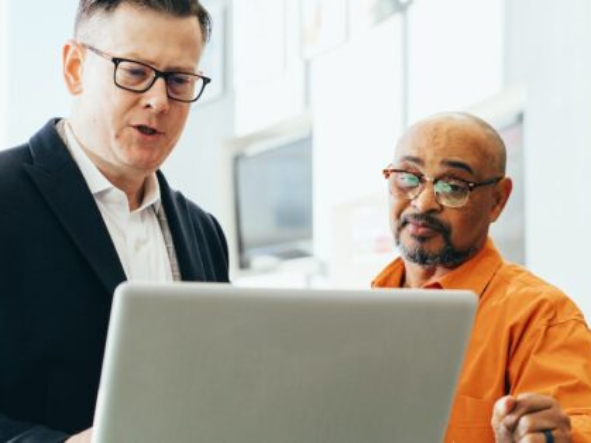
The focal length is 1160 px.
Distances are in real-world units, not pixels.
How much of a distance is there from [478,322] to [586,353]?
179mm

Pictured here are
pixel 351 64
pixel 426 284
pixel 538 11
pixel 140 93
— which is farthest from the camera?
pixel 351 64

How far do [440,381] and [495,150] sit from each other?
0.94 m

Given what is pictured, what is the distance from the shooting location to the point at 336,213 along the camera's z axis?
4259 mm

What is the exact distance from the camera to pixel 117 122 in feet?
5.36

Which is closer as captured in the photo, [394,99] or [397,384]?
[397,384]

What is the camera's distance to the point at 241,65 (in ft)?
17.4

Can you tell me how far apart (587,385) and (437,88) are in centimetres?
195

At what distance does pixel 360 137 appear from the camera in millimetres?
4108

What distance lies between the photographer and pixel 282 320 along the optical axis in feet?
3.50

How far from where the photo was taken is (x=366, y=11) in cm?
412

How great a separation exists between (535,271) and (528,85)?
48 centimetres

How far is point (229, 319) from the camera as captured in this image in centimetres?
105

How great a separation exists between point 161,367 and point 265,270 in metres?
3.96

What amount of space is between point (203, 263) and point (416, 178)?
40 centimetres

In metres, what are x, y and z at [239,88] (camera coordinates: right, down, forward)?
(-0.26, -0.61, 5.27)

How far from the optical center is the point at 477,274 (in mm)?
1953

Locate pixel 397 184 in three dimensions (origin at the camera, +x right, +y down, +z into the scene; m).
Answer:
(0.17, -0.06, 1.99)

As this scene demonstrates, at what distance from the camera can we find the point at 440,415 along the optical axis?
1.17m

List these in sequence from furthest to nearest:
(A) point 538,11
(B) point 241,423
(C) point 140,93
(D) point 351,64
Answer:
(D) point 351,64, (A) point 538,11, (C) point 140,93, (B) point 241,423

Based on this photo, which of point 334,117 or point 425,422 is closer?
point 425,422

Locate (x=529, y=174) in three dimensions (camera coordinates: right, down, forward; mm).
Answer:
(590, -119, 2929)

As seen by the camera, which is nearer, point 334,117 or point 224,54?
point 334,117
